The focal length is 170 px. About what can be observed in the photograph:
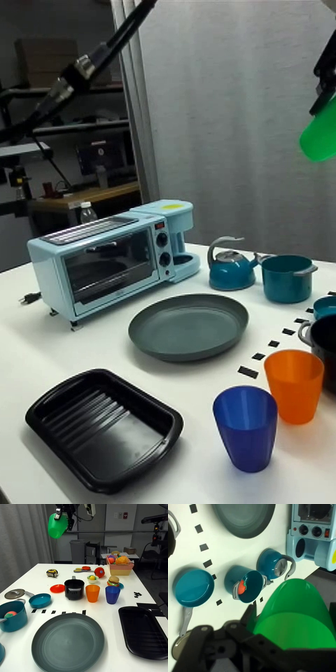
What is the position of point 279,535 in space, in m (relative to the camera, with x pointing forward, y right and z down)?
(0.703, 0.113, -0.218)

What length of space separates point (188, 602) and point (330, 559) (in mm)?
526

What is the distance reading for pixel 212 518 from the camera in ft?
1.559

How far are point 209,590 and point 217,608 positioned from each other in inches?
3.76

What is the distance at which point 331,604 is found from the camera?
160 millimetres

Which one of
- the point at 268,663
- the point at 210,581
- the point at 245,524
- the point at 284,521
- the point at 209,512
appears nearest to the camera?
the point at 268,663

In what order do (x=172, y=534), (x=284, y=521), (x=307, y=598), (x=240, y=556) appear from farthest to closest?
(x=284, y=521) > (x=240, y=556) > (x=172, y=534) > (x=307, y=598)

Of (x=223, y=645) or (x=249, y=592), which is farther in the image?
(x=249, y=592)

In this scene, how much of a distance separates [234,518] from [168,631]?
0.381m

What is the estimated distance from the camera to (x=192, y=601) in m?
0.506

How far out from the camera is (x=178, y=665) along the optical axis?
83 mm

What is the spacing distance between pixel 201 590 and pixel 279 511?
420 mm

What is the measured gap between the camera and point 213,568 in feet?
1.745

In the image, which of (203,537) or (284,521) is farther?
(284,521)

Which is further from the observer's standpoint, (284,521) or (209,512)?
(284,521)

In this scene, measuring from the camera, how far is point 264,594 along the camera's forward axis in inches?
29.79

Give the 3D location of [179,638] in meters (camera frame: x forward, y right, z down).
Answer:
(0.530, -0.221, 0.155)

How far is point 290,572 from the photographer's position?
70.6 cm

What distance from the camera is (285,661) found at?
7.4 cm

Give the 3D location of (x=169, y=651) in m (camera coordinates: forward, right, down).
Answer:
(0.521, -0.247, 0.190)

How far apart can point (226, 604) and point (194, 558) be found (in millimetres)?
215

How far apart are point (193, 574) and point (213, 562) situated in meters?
0.076

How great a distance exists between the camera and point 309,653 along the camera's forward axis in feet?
0.297
